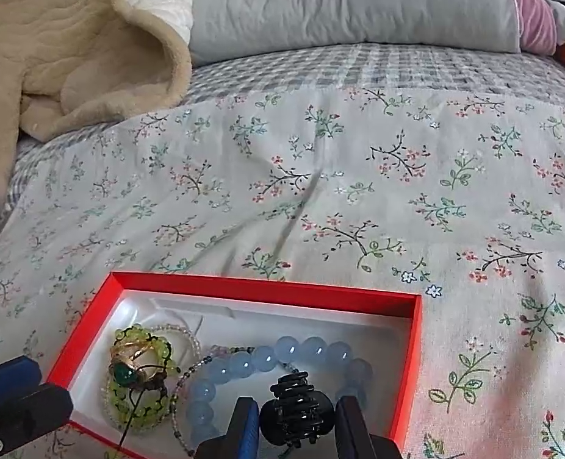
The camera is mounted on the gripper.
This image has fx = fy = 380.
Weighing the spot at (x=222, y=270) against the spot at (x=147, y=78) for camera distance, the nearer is the spot at (x=222, y=270).
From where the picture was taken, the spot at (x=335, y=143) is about 13.9 inches away.
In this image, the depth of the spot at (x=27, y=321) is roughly 11.2 inches.
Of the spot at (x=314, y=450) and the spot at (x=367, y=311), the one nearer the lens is the spot at (x=314, y=450).
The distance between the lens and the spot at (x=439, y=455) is 5.3 inches.
